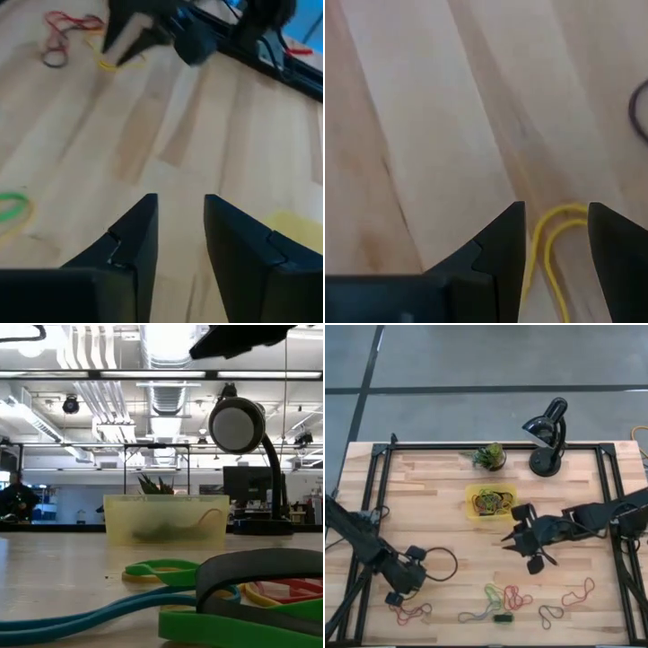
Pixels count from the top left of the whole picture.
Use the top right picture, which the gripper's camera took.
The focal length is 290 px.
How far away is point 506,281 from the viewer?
0.067 meters

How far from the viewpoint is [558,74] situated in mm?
132

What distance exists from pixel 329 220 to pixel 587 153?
0.112 metres

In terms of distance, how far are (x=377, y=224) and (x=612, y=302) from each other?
3.74 inches

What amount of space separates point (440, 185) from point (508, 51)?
68mm

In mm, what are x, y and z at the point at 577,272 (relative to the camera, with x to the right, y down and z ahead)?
(40, 49, 123)

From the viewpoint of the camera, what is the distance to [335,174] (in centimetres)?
12.9

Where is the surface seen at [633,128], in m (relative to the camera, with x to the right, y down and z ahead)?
(0.070, -0.016, 0.129)

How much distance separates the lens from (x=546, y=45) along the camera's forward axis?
0.134 m

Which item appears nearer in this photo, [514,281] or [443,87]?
[514,281]

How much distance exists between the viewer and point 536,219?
0.126 meters

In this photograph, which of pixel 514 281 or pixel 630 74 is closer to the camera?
pixel 514 281

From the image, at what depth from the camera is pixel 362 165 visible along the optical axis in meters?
0.130

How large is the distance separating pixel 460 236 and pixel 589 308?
6.5 cm

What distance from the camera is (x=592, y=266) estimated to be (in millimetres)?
124

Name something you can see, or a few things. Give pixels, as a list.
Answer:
- yellow band (551, 242)

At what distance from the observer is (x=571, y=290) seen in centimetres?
12.3
